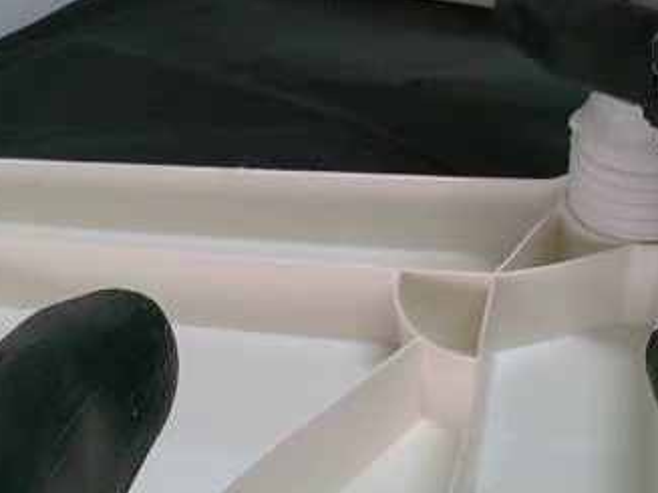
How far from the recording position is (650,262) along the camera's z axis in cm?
24.9

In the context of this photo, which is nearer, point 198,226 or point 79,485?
point 79,485

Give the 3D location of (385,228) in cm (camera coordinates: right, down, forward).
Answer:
(1.9, -0.6, 28.3)

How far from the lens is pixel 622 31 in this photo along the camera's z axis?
0.689ft

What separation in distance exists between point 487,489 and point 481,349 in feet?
0.146

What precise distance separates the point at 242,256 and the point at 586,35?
127 mm

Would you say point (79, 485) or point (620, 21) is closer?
point (79, 485)

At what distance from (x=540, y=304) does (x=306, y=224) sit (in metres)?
0.088

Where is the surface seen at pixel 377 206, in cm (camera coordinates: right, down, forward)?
(1.6, -1.4, 27.9)

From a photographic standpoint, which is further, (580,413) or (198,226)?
(198,226)

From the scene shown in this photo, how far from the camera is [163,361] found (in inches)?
3.70

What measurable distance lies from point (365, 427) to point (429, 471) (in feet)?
0.073

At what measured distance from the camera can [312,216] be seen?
0.290 meters

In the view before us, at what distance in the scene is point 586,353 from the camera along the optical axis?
0.816 ft

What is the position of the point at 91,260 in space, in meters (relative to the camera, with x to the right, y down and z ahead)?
(-0.084, 0.005, 0.291)

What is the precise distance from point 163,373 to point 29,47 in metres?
0.533

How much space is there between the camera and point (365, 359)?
10.47 inches

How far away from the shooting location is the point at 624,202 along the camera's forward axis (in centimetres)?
24.7

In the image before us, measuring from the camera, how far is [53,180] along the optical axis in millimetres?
327

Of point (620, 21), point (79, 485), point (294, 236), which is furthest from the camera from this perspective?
point (294, 236)

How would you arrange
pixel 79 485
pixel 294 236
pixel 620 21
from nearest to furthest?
1. pixel 79 485
2. pixel 620 21
3. pixel 294 236

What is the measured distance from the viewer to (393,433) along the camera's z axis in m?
0.241

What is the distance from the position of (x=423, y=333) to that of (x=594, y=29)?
102mm
